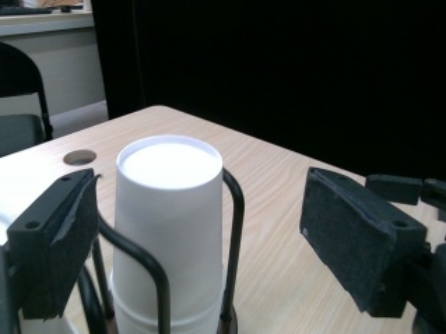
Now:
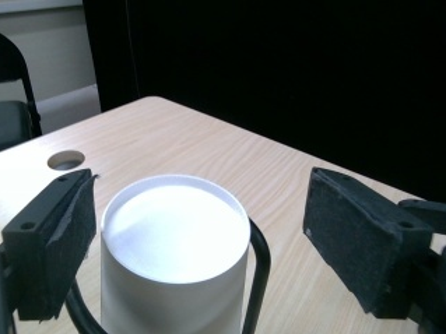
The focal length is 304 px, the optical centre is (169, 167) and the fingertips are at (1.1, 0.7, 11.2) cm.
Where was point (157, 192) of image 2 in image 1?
[157, 148]
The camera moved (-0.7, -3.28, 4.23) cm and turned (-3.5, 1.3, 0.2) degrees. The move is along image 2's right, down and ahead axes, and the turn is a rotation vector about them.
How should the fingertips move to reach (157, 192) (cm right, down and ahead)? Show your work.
In image 1: (157, 148)
Lens distortion: small
Without the rotation = (157, 148) rotated by (3.5, -1.3, -0.2) degrees = (150, 129)
Shift in y = 129 - 192 = -63 px
Pixels from centre = 129 - 167 = -38 px
Depth = (focal length * move down - pixels from centre * move ahead) / shift = (304 * (-3.28) - (-38) * 4.23) / (-63) = (-997.12 - (-160.74)) / (-63) = -836.38 / (-63) = 13.3 cm
Right of the camera = (x - centre x) * depth / focal length = (157 - 169) * 13.3 / 304 = -0.5 cm
Down from the camera = (y - centre y) * depth / focal length = (192 - 167) * 13.3 / 304 = 1.1 cm
Offset = (right, down, depth) - fingertips = (-0.5, 1.1, 13.3) - (1.1, 0.7, 11.2) = (-1.6, 0.4, 2.1) cm
Between the fingers? no
